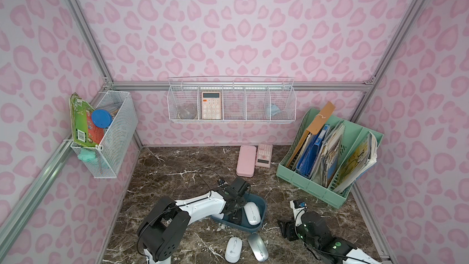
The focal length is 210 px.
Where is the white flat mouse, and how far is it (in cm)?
(233, 252), 82.4 cm
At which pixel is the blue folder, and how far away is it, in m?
(307, 161), 0.999 m
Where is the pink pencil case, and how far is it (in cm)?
(246, 159), 114.1 cm
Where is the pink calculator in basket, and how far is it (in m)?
(211, 101), 0.960 m
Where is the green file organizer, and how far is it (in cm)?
(323, 159), 87.5 cm
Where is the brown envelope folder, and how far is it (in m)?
(328, 110), 0.920 m
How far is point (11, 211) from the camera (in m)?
0.536
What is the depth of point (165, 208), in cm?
50.9
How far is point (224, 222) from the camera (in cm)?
90.0
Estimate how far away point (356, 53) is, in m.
0.884
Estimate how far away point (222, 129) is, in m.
1.192
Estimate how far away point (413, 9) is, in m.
0.739
